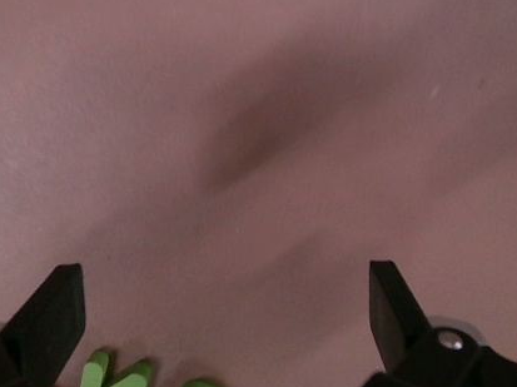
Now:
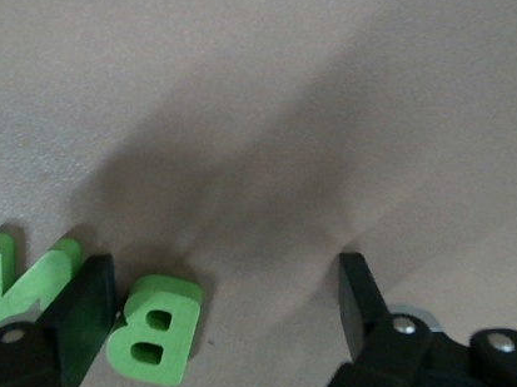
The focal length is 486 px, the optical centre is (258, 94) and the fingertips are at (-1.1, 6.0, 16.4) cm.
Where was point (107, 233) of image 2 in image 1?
[172, 351]
